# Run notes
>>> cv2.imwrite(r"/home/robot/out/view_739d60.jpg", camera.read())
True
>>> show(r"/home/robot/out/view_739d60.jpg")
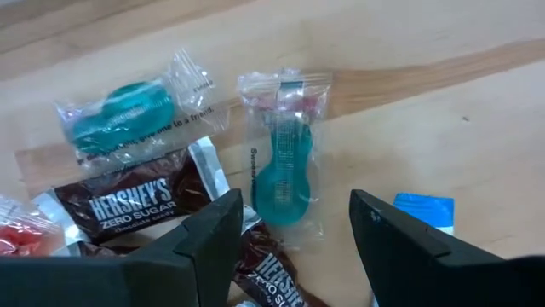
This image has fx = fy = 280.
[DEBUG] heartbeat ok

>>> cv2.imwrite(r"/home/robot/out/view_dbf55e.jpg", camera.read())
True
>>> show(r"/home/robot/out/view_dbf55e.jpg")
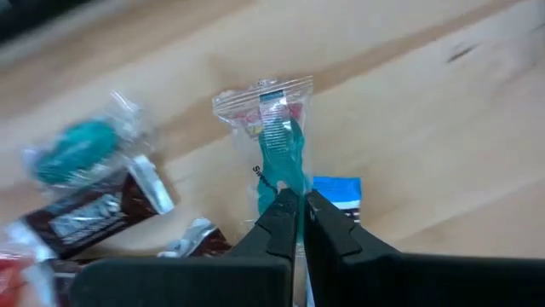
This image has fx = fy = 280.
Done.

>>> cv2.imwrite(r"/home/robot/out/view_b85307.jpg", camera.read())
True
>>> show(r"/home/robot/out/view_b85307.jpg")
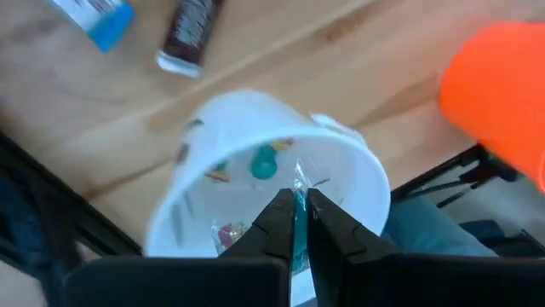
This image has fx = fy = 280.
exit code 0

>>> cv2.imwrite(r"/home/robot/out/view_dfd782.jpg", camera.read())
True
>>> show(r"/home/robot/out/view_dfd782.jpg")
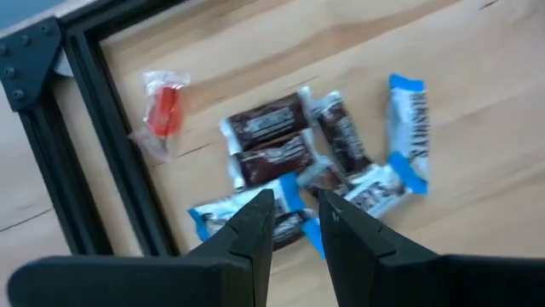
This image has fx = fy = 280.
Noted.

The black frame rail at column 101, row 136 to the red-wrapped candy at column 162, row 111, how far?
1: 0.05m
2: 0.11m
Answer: 1: 0.05m
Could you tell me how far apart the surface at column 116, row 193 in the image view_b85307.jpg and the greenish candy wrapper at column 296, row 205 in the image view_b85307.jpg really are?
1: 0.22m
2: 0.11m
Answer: 1: 0.22m
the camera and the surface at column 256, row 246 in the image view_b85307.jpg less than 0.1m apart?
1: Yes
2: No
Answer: 1: Yes
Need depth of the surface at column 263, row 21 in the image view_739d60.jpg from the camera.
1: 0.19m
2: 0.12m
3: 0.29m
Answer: 2: 0.12m
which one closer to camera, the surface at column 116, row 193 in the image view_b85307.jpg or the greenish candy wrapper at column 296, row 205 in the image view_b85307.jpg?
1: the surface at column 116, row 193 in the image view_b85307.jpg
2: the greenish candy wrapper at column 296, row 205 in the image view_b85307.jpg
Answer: 2: the greenish candy wrapper at column 296, row 205 in the image view_b85307.jpg
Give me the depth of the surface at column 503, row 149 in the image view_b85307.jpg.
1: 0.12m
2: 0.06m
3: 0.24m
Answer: 3: 0.24m
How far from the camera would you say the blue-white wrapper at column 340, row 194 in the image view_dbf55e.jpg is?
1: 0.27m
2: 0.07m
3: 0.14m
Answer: 3: 0.14m
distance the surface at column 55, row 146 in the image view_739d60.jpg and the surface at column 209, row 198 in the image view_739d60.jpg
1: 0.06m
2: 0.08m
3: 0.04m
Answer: 2: 0.08m
